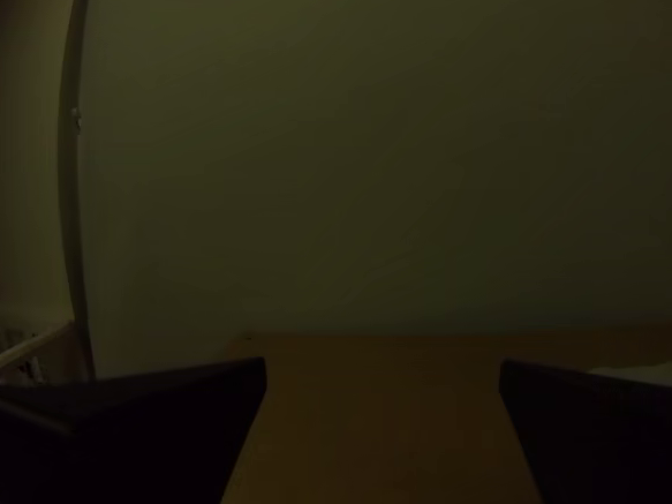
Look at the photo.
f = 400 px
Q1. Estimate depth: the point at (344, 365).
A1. approx. 44.5 centimetres

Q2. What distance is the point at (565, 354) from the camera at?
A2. approx. 40.9 centimetres

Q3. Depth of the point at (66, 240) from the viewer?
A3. approx. 65.4 centimetres

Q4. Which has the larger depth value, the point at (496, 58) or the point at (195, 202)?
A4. the point at (195, 202)

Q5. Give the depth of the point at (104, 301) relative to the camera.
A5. approx. 65.5 centimetres

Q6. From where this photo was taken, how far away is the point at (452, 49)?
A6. approx. 50.2 centimetres

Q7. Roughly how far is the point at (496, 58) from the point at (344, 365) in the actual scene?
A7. approx. 46.9 centimetres

